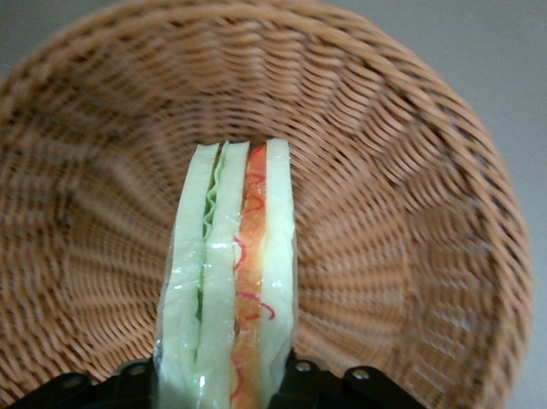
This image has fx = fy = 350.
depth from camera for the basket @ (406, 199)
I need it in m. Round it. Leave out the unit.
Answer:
0.19
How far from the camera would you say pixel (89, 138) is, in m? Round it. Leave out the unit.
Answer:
0.20
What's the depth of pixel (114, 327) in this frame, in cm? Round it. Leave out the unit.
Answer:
22
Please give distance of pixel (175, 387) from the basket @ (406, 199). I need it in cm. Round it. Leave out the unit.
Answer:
14
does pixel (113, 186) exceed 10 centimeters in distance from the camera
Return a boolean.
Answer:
true
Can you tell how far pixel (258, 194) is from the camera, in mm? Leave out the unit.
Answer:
153
